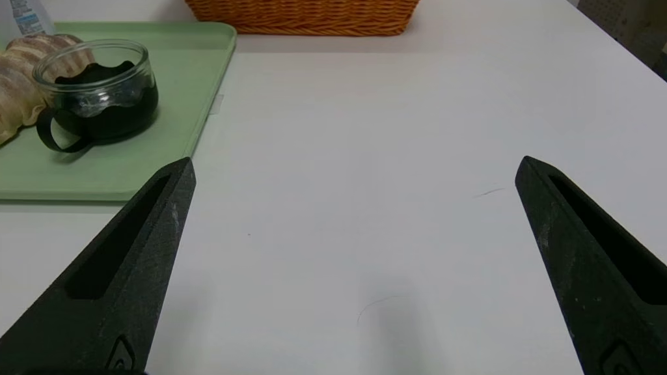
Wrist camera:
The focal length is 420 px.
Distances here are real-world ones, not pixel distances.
the spot at pixel (x=161, y=185) ↔ the spot at pixel (x=429, y=342) distance	0.146 meters
the spot at pixel (x=161, y=185) observed depth	0.104 meters
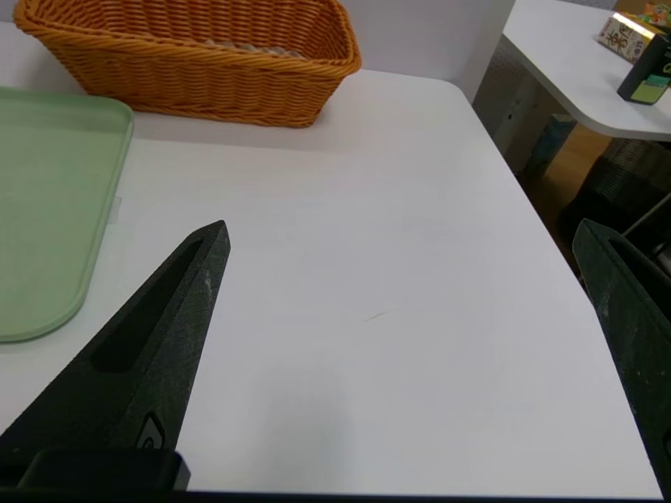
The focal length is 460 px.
the spot at pixel (x=72, y=19) ↔ the spot at pixel (x=510, y=276) distance	0.479 meters
the spot at pixel (x=74, y=90) observed depth	0.464 meters
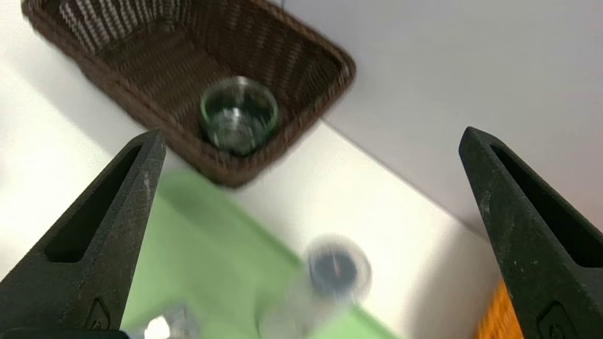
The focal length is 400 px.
the spot at pixel (x=467, y=19) ↔ the spot at pixel (x=319, y=177) distance	0.214 meters
the spot at pixel (x=432, y=315) observed depth	0.394 meters
